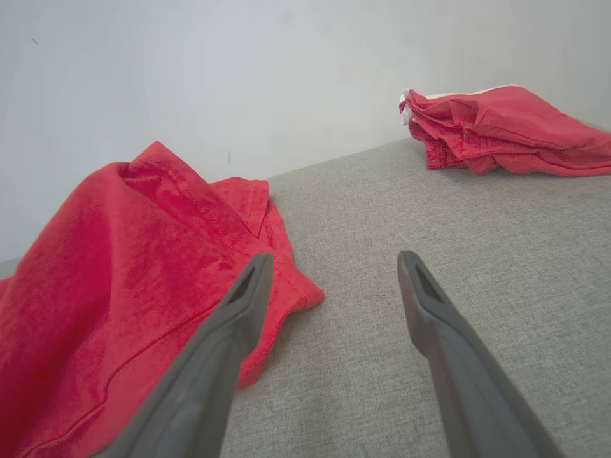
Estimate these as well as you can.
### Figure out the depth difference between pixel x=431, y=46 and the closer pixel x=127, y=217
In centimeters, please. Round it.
31 centimetres

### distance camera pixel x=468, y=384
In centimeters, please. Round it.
6 centimetres

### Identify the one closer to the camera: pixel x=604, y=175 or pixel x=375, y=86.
Pixel x=604, y=175

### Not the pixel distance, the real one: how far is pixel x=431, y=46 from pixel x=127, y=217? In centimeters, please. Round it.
51 centimetres

